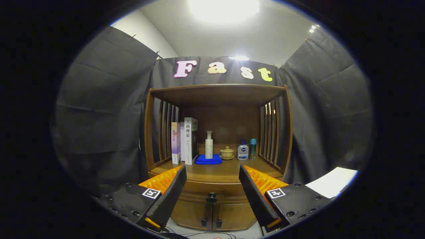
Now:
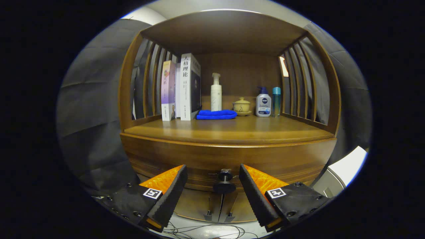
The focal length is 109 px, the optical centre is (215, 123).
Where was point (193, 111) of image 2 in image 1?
[193, 158]
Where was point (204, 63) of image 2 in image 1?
[200, 115]
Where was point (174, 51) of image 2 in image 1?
[176, 104]
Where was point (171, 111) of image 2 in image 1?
[178, 157]
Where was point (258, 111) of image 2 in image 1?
[238, 156]
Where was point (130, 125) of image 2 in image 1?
[153, 167]
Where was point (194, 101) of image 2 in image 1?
[193, 150]
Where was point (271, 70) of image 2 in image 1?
[253, 119]
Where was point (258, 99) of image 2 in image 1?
[239, 148]
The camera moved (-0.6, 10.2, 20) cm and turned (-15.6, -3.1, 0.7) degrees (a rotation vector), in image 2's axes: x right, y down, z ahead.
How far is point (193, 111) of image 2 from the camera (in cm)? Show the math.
Match in image 1: (193, 158)
Lens distortion: too large to triangulate
Estimated depth ≈ 36.7 cm
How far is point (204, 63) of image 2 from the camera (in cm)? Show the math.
Match in image 1: (200, 115)
Lens distortion: too large to triangulate
Estimated depth ≈ 46.9 cm
